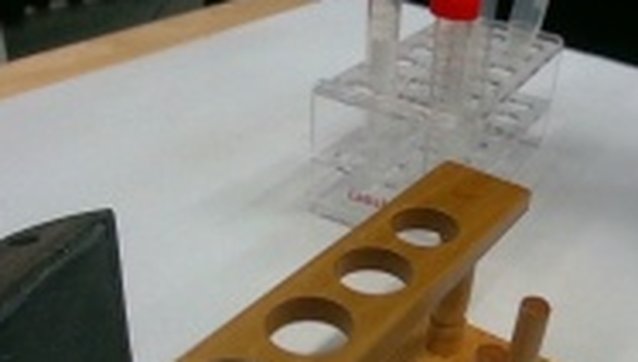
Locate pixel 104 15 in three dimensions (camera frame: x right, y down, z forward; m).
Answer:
(-0.667, -0.521, 2.480)

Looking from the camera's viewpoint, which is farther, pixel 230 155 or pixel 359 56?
pixel 359 56

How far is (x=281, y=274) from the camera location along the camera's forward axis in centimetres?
35.1

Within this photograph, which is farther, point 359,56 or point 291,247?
point 359,56

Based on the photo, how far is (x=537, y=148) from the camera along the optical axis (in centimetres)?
47.1

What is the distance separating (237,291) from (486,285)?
116mm

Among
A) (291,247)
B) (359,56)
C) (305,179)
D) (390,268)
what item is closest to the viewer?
(390,268)

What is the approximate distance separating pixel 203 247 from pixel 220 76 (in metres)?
0.22

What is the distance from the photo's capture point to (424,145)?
1.133ft

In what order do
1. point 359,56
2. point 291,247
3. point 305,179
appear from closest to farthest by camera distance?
point 291,247, point 305,179, point 359,56

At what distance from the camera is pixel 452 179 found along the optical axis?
25.9cm

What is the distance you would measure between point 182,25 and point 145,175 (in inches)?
12.23

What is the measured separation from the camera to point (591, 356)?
303 mm

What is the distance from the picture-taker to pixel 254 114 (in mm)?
500

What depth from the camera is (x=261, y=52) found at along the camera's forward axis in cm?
60.1

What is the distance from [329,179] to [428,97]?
8.4 centimetres

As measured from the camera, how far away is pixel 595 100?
1.786ft

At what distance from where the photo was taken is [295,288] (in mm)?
203

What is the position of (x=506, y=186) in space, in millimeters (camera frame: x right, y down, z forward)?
(67, 2, 258)

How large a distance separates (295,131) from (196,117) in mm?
65

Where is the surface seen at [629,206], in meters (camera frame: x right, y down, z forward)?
(0.181, 0.015, 0.412)

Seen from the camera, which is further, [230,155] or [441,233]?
[230,155]

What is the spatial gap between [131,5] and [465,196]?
2491 mm
